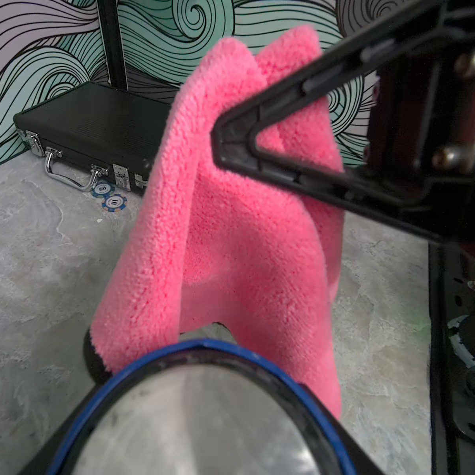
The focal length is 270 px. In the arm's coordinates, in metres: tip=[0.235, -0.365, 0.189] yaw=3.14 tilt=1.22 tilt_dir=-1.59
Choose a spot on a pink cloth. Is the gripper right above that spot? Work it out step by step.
Pink cloth: at (232, 256)
Going straight down, the gripper lands at: (195, 460)
Offset right in the picture ≈ 0.013 m
Offset up in the picture ≈ 0.039 m
Picture right, in the arm's axes = (cos(yaw), sin(yaw)) = (cos(3.14), sin(3.14)) = (-1.000, 0.002)
Picture up, in the arm's axes = (-sin(yaw), cos(yaw)) = (-0.002, -1.000)
Move = offset right · picture right + offset up · picture up = 0.013 · (-1.000, 0.002) + 0.039 · (-0.002, -1.000) = (-0.013, -0.039) m
Target = tip + move = (0.235, -0.365) + (-0.013, -0.039) = (0.222, -0.404) m
Length of the move = √((-0.013)² + (-0.039)²) = 0.041 m
Lined up (within 0.02 m)? 0.041 ≥ 0.02, so no
